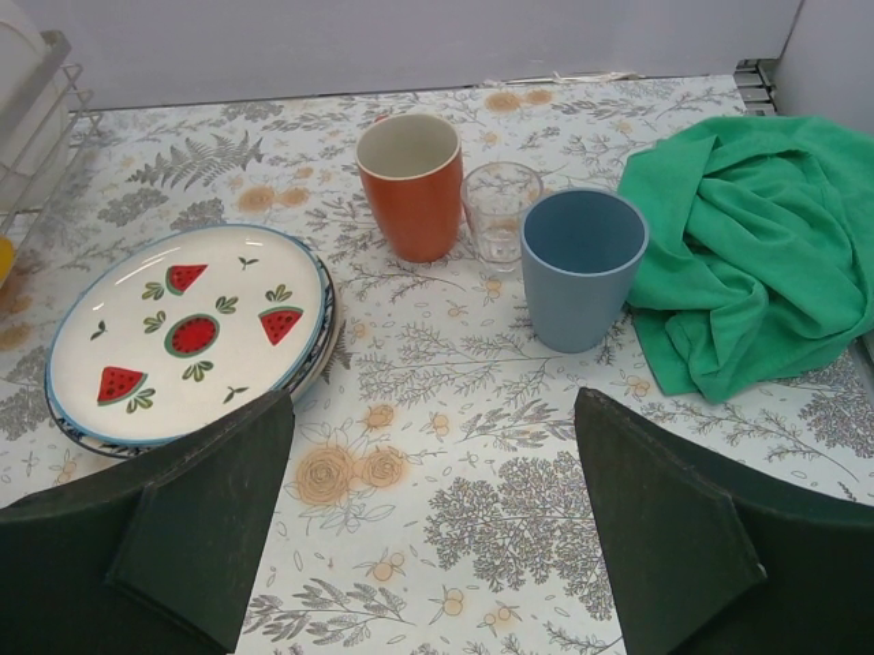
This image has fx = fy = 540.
How broad is the orange mug at x=407, y=153 (centimetres)?
=> approximately 7.3 centimetres
What's the light-blue cup at x=583, y=235's width (centimetres)?
=> approximately 6.9 centimetres
longest dimension the orange mug at x=407, y=153
Give it in centimetres.
=> approximately 11.9 centimetres
Length of the light-blue cup at x=583, y=235 (centimetres)?
=> approximately 11.3 centimetres
